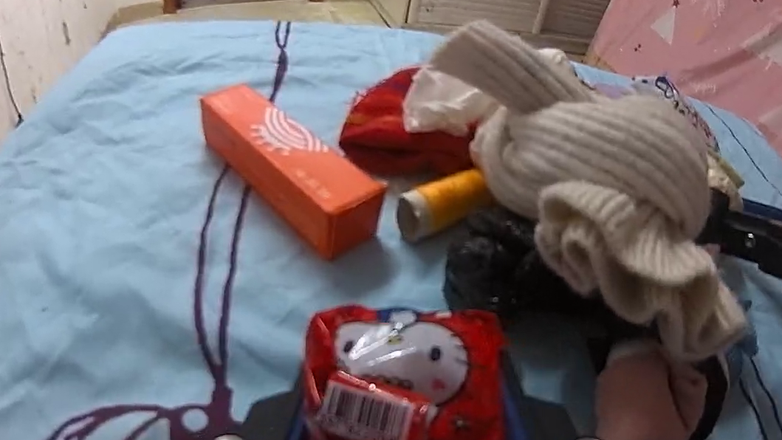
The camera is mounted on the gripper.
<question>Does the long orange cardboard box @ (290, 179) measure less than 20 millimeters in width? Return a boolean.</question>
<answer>false</answer>
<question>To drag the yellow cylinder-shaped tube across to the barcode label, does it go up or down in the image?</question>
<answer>down</answer>
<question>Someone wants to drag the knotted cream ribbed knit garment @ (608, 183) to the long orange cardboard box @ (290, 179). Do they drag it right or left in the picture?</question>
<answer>left</answer>
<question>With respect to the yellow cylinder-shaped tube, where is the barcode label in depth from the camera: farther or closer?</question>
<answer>closer</answer>
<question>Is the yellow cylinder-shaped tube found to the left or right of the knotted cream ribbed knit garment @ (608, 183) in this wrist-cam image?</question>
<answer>left</answer>
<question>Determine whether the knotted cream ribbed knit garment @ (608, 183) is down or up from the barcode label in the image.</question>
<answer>up</answer>
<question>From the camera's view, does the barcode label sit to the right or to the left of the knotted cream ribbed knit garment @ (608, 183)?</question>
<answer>left</answer>
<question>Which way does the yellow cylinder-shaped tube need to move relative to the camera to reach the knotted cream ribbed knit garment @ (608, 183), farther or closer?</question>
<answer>closer</answer>
